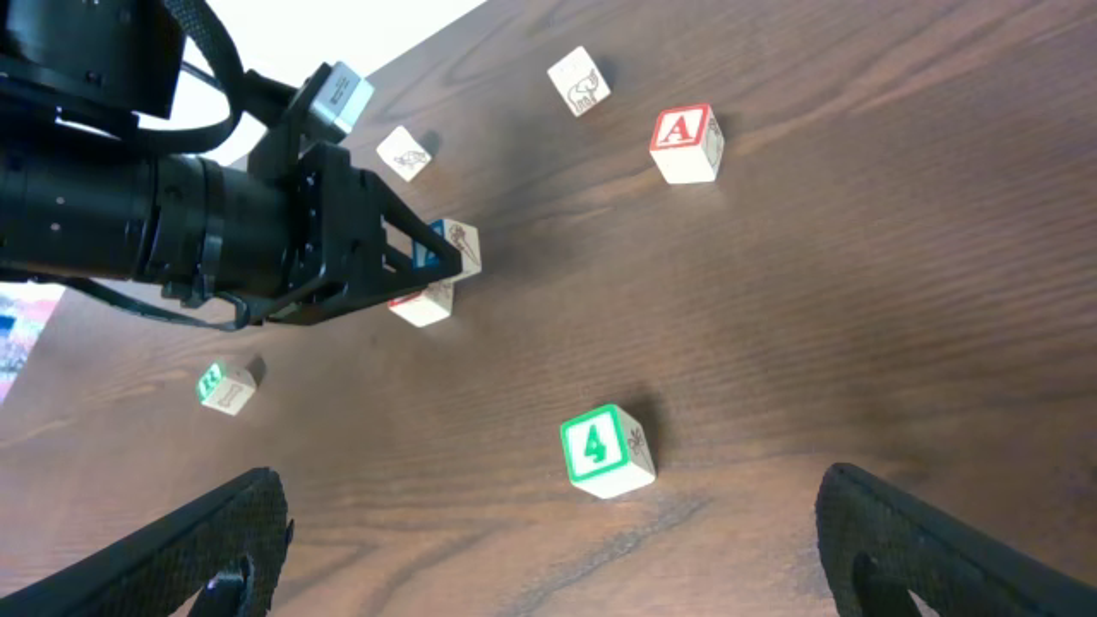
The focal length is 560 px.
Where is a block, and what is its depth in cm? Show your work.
Position in the image: (611, 468)
Edges: (592, 411), (619, 494)
Apparent size = sqrt((619 - 592)^2 + (494 - 411)^2) = 87 px
Physical size: about 4.0 cm
Distance from the camera = focal length * physical size / apparent size = 560 * 4.0 / 87 = 25.7 cm
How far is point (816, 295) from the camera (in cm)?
25.5
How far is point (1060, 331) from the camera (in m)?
0.20
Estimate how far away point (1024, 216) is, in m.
0.23
